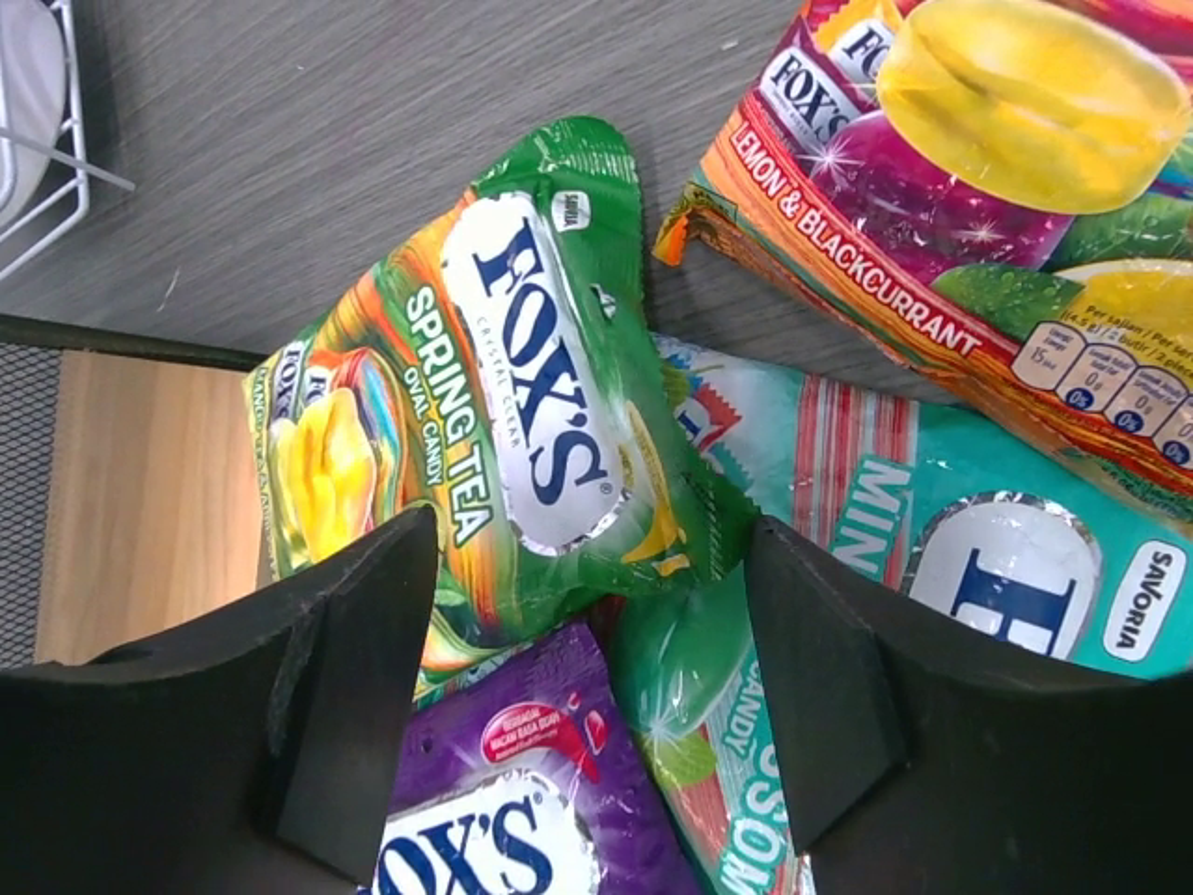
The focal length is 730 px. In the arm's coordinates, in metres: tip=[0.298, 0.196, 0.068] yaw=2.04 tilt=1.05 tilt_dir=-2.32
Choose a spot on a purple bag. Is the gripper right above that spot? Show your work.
Purple bag: pixel (524, 793)
Where the gripper would land: (596, 534)
Error right in the picture ~ -0.019 m
Error up in the picture ~ -0.058 m
Picture right, in the arm's axes = (cos(yaw), sin(yaw)) = (cos(2.04), sin(2.04)) = (-0.452, 0.892)
Picture up, in the arm's axes = (-sin(yaw), cos(yaw)) = (-0.892, -0.452)
Move = error right * picture right + error up * picture up = -0.019 * (-0.452, 0.892) + (-0.058) * (-0.892, -0.452) = (0.060, 0.009) m
New position = tip + move = (0.298, 0.196) + (0.060, 0.009) = (0.358, 0.205) m
Distance to move = sqrt(0.060**2 + 0.009**2) = 0.061 m
Lined up (within 0.02 m)? 0.061 >= 0.02, so no
